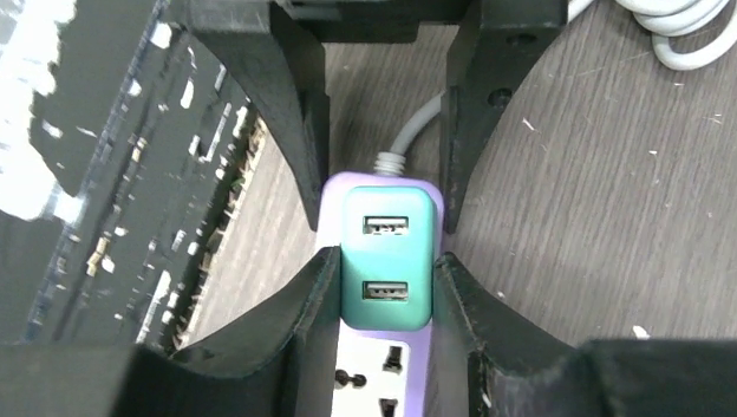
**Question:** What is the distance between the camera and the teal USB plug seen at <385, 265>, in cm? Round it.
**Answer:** 14 cm

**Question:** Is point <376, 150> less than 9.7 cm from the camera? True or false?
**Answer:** false

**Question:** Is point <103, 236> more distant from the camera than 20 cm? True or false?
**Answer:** true

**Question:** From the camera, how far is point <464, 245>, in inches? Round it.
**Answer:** 9 in

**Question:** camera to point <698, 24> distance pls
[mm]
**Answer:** 209 mm

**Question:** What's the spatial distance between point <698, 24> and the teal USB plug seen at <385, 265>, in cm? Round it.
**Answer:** 18 cm

